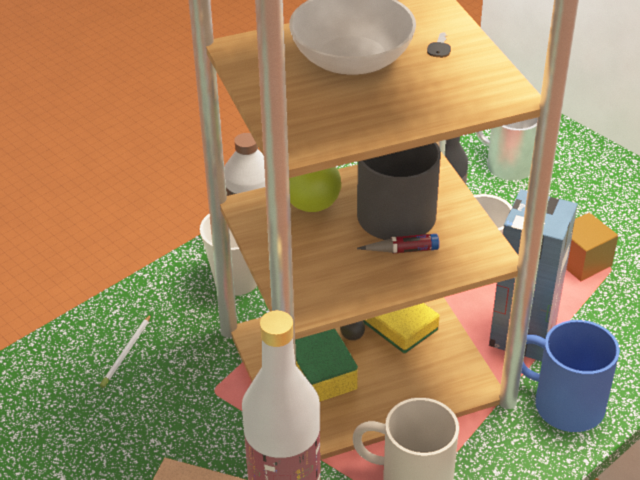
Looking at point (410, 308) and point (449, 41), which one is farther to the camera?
point (410, 308)

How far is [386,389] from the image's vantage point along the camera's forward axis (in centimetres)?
140.2

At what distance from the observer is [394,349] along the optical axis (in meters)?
1.450

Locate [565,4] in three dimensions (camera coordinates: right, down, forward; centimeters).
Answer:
(21.3, -20.5, 102.6)

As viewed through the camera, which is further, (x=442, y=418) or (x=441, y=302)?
(x=441, y=302)

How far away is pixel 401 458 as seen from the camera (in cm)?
123.7

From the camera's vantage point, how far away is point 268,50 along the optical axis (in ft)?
3.096

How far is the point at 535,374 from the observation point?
1392mm

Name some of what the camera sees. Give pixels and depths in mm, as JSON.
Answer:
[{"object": "key", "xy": [439, 47], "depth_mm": 1183}, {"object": "mug", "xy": [414, 434], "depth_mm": 1316}]

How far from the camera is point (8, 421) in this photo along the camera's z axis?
1385 millimetres

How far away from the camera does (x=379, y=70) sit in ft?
3.802

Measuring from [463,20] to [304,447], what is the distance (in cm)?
46.7

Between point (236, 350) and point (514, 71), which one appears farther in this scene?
point (236, 350)

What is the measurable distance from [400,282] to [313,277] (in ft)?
0.301

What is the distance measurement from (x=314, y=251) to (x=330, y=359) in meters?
0.169

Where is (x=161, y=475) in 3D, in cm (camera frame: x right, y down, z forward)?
(-17.4, 25.9, 129.7)

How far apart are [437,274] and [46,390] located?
506mm

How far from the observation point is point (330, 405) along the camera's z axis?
54.52 inches
